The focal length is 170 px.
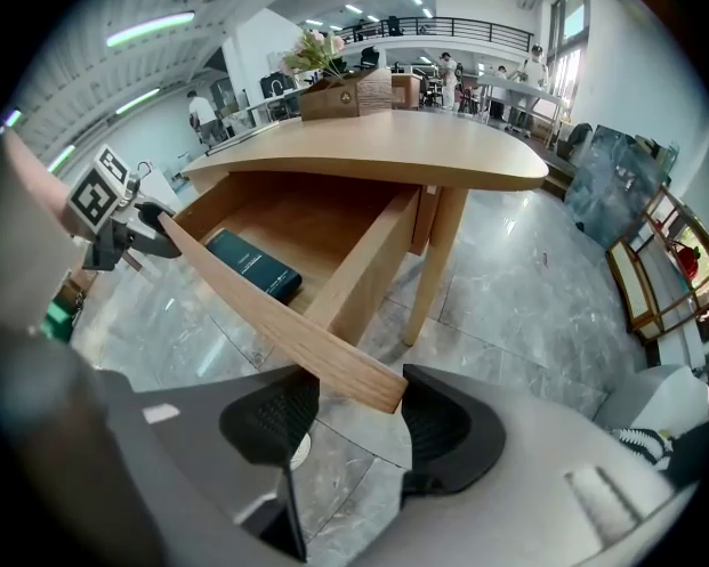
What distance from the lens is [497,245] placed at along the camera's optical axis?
0.604m

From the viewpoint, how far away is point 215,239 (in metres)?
0.176

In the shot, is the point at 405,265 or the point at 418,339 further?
the point at 405,265

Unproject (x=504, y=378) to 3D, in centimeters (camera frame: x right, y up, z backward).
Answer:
(41.3, -26.7, -34.6)

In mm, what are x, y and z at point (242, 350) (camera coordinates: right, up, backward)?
(-361, -217, -481)

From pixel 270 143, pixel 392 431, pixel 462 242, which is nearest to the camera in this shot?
pixel 270 143

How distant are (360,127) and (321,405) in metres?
0.568

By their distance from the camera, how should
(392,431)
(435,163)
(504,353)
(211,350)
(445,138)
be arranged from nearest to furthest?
(435,163) < (445,138) < (392,431) < (504,353) < (211,350)

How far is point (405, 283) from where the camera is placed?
0.559 m

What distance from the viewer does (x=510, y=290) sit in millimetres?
486

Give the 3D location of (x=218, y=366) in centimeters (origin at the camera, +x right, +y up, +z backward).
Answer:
(-45.2, -27.6, -45.5)

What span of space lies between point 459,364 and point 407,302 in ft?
0.773

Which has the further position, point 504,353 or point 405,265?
point 405,265

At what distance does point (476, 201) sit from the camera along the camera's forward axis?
799 millimetres

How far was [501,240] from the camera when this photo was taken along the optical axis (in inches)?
24.44

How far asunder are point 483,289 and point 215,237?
0.704 m

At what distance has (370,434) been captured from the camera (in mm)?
334

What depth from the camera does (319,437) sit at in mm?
337

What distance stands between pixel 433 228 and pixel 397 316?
348mm

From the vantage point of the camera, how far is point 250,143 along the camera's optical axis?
0.264 m

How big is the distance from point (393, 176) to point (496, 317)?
571 millimetres

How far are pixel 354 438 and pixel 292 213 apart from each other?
48.7 cm

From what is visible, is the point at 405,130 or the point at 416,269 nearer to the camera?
the point at 405,130
